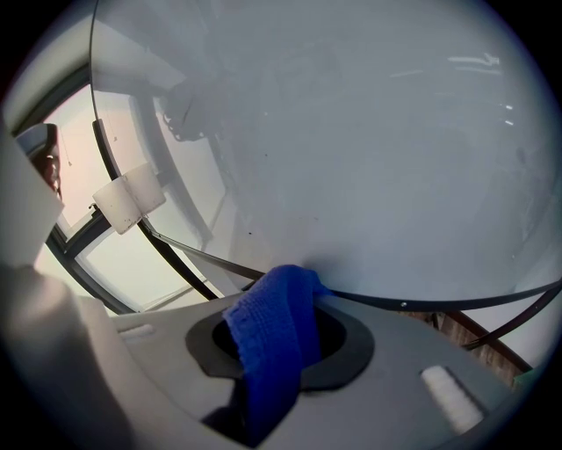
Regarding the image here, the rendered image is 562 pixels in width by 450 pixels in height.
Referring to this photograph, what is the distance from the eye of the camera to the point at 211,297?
0.513m

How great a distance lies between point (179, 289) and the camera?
2.780 feet

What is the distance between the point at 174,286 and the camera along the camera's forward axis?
2.704 feet

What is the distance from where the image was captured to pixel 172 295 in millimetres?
807

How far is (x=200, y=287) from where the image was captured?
1.545ft

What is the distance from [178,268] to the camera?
37.8 centimetres
